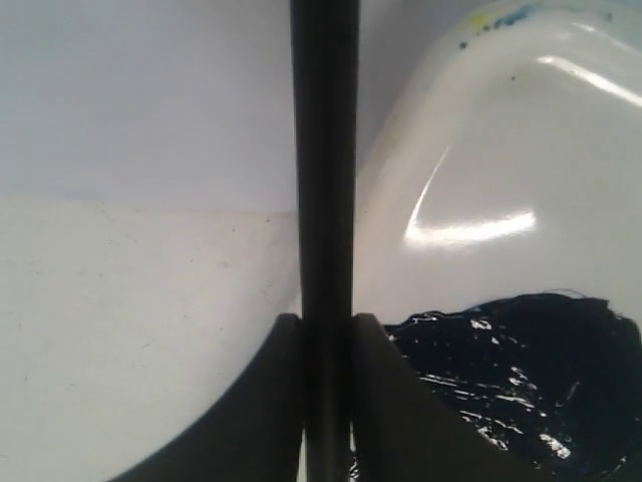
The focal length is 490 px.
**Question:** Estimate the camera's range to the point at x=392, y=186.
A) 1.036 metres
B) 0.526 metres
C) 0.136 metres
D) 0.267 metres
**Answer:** C

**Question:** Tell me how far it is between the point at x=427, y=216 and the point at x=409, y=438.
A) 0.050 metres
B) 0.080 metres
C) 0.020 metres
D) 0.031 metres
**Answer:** B

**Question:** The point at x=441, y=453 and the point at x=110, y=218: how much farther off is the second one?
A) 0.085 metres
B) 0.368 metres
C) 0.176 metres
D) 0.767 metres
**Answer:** A

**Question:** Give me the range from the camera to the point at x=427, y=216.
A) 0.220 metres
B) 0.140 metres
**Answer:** B

